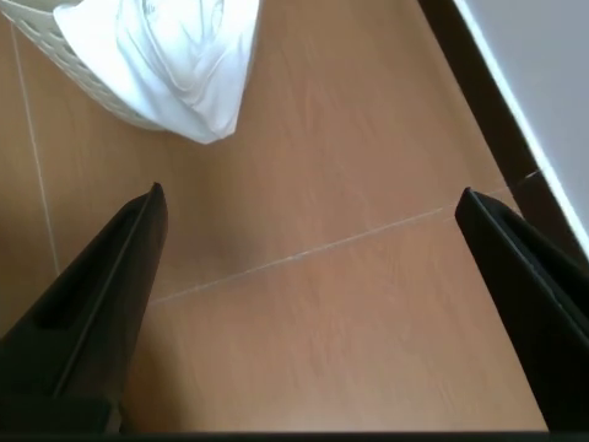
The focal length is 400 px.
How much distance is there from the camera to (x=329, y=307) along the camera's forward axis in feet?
2.253

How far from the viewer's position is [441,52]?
2.745 ft

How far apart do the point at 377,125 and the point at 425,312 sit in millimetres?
363

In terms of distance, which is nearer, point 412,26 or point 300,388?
point 300,388

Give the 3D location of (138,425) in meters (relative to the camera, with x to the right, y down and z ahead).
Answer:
(-0.248, 0.324, 0.616)

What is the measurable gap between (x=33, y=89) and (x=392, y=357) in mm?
841

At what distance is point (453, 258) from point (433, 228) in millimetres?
63

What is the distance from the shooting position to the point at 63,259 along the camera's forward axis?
2.227 ft

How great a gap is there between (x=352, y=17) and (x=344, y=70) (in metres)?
0.133

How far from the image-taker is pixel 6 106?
29.37 inches

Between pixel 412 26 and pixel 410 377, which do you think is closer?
pixel 410 377

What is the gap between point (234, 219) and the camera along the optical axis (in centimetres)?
71.7

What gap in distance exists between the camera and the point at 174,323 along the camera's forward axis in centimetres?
66.4

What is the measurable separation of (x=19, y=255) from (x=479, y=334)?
2.668 feet

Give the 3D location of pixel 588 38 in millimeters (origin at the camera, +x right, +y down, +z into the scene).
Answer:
(400, -248, 545)

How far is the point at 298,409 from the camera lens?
642mm

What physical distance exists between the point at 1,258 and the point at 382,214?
681mm

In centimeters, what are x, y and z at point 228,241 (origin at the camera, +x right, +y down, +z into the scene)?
(-11.7, 3.6, 70.6)

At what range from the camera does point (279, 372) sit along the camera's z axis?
2.148ft

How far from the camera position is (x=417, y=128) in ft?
2.585
